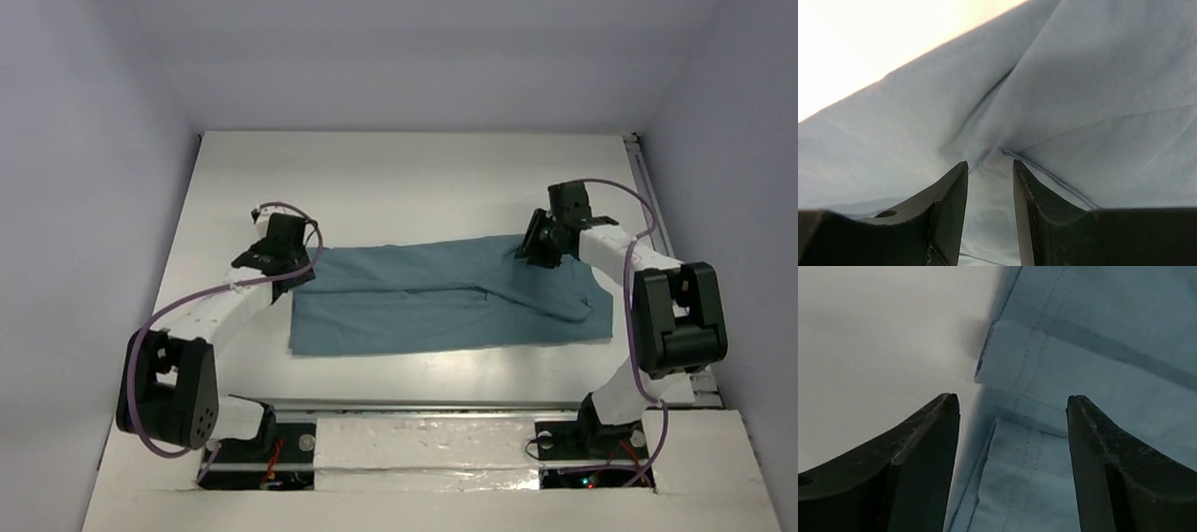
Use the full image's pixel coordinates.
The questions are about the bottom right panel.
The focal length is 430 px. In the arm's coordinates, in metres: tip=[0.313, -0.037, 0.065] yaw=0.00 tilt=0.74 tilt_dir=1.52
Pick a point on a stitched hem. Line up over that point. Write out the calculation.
Stitched hem: at (1036, 345)
Where the gripper would land: (1011, 378)
Offset right in the picture ≈ 0.012 m
Offset up in the picture ≈ 0.015 m
Picture right, in the arm's axes = (cos(yaw), sin(yaw)) = (cos(0.00), sin(0.00)) = (1.000, 0.000)
Picture up, in the arm's axes = (-sin(yaw), cos(yaw)) = (0.000, 1.000)
Move = offset right * picture right + offset up * picture up = 0.012 * (1.000, 0.000) + 0.015 * (0.000, 1.000) = (0.012, 0.015) m
Goal = tip + move = (0.313, -0.037) + (0.012, 0.015) = (0.325, -0.022) m
Length of the move = sqrt(0.012^2 + 0.015^2) = 0.019 m
Lined up to begin with (within 0.02 m)? 0.019 < 0.02, so yes
